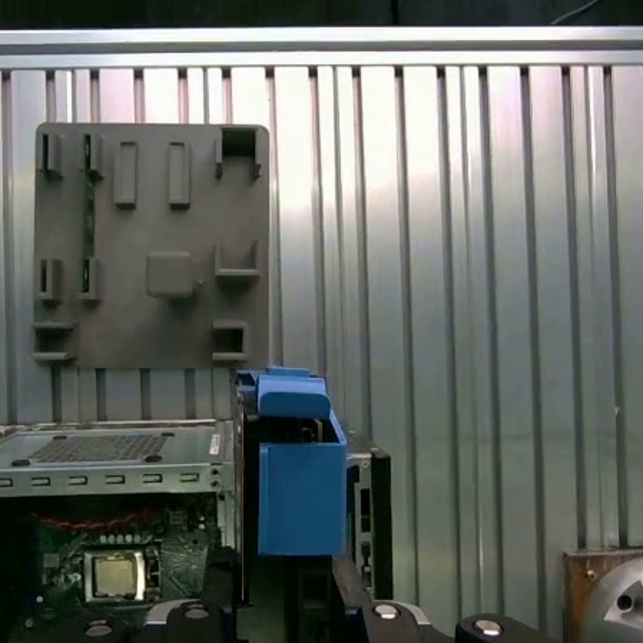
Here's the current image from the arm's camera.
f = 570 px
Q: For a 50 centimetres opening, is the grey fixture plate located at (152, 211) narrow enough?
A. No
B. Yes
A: B.
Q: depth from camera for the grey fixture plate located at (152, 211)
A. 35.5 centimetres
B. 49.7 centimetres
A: B.
